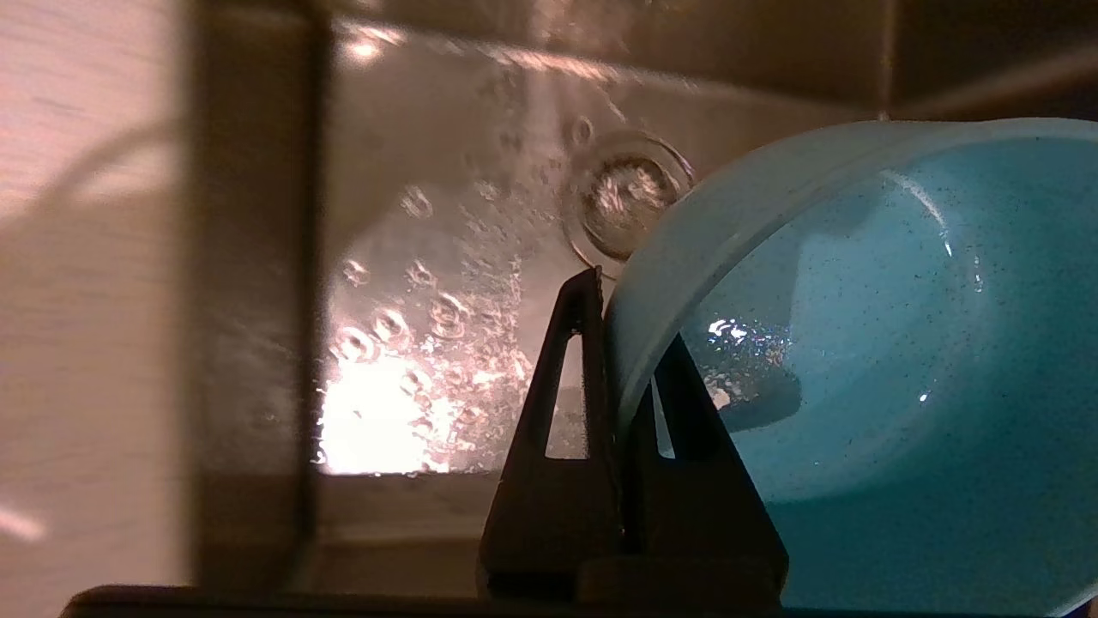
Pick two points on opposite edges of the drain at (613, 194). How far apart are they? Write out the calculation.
Real span ≈ 10.3 cm
Endpoints: (572, 246), (658, 140)
Span in pixels = sqrt((658 - 572)^2 + (246 - 140)^2) = 136 px
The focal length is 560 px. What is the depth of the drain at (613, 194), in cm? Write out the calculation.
Depth = focal length * real span / span in pixels = 560 * 10.3 / 136 = 42.4 cm
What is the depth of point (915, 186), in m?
0.128
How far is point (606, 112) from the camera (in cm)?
40.1
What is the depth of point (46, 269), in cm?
16.4
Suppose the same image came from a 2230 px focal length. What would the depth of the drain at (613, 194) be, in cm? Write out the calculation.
Depth = focal length * real span / span in pixels = 2230 * 10.3 / 136 = 168.9 cm
